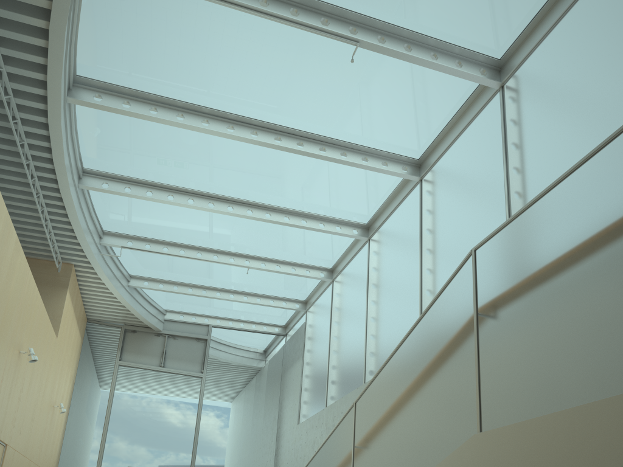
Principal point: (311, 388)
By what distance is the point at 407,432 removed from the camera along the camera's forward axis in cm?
316

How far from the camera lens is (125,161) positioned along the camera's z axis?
7.16 metres

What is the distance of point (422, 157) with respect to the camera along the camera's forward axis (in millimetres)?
7009

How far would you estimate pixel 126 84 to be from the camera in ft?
19.2

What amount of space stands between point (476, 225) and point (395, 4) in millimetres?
2243

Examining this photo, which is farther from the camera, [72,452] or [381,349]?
[72,452]

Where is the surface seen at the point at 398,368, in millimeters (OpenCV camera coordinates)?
(572, -132, 3409)

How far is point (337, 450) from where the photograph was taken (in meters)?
4.24

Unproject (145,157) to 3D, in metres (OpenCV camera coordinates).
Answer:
(-2.28, -3.16, 7.08)

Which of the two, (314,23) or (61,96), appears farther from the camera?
(61,96)

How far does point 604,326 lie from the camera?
1.87 meters

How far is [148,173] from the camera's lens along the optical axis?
24.3ft

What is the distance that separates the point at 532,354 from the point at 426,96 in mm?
5001

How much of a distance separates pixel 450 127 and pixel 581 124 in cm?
242

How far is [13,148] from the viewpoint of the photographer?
6.19m

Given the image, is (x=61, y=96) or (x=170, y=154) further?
(x=170, y=154)

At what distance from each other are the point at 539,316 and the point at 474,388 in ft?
1.66

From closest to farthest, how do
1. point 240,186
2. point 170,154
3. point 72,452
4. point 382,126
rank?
point 382,126 → point 170,154 → point 240,186 → point 72,452

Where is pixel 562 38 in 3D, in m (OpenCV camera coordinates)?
(2.31, -3.22, 4.75)

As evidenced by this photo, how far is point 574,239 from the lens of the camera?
2076 mm

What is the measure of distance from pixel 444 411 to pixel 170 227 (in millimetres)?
7378

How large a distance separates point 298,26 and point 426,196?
9.07ft

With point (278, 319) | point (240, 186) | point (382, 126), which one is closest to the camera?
point (382, 126)
